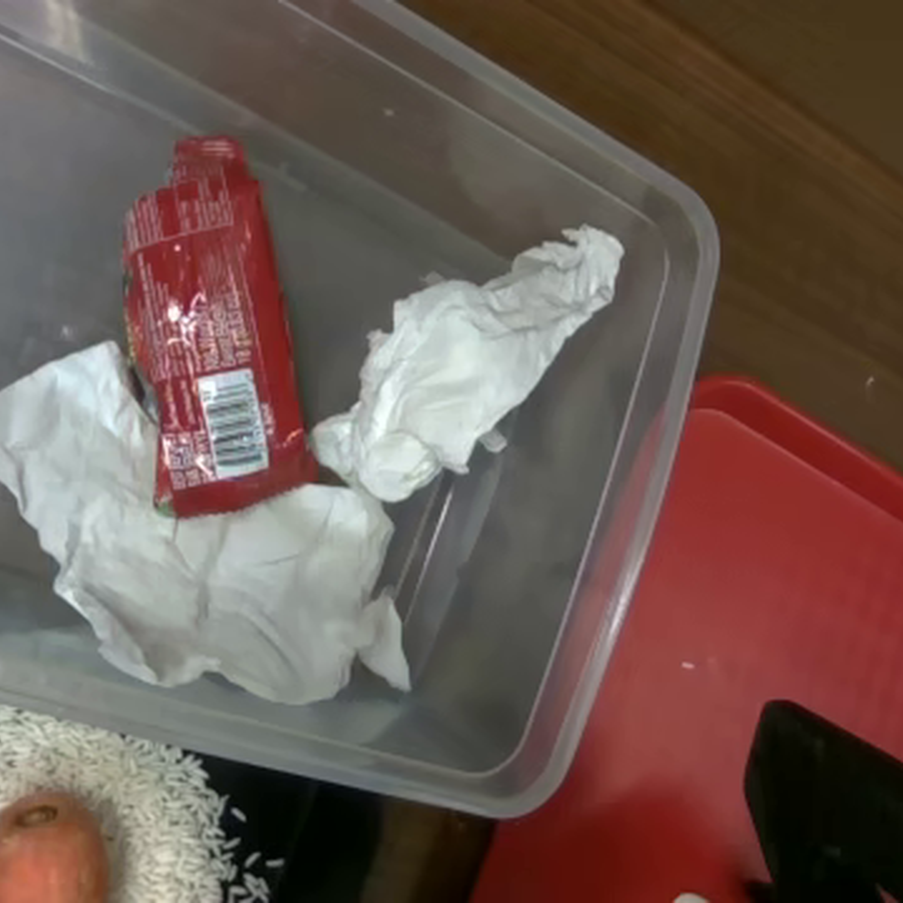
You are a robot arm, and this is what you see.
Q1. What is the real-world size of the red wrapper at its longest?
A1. around 4.6 inches

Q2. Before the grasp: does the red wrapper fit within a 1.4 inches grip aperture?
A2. no

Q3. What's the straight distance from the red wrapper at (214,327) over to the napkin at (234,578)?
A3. around 3.2 inches

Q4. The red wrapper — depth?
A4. around 9.8 inches

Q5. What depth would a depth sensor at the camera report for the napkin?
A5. around 10.4 inches

